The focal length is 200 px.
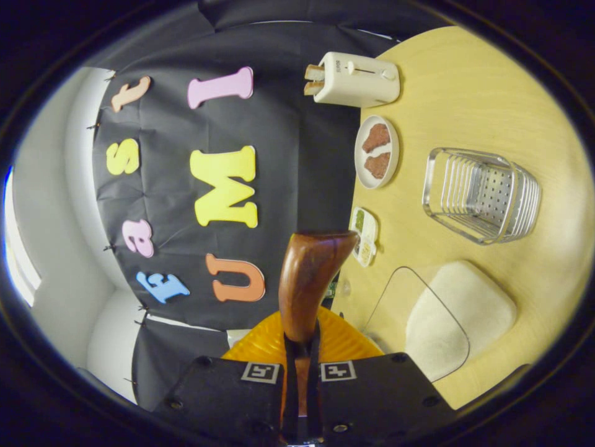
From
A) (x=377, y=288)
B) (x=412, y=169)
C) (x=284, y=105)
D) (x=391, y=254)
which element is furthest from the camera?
(x=284, y=105)

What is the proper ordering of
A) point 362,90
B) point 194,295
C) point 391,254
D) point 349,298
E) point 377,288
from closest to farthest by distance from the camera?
point 362,90
point 391,254
point 377,288
point 349,298
point 194,295

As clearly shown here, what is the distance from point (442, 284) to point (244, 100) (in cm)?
84.3

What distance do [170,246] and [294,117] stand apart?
0.86 meters

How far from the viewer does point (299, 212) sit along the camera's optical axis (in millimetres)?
777

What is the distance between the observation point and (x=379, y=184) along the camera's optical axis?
460 millimetres

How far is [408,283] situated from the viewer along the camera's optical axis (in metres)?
0.36

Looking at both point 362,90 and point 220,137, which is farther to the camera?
point 220,137

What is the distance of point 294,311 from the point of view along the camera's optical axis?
3.49 inches

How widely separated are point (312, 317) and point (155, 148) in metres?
0.99

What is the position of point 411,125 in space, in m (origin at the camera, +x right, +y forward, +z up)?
(0.245, 0.325, 0.241)

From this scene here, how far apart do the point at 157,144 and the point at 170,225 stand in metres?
0.45

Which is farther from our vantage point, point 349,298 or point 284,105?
point 349,298

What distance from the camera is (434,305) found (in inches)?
10.06

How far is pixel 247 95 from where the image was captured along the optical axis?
57.6 centimetres

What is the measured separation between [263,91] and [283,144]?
0.861 ft

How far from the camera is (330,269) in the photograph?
84mm

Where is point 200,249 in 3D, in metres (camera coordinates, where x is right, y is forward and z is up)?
(-0.455, 0.842, -0.135)

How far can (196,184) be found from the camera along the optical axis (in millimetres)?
764

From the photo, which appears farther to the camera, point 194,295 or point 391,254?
point 194,295

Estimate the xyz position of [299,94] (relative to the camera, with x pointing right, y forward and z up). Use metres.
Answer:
(0.004, 0.583, 0.537)

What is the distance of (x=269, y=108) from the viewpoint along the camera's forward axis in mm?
607

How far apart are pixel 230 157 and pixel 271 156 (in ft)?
0.55
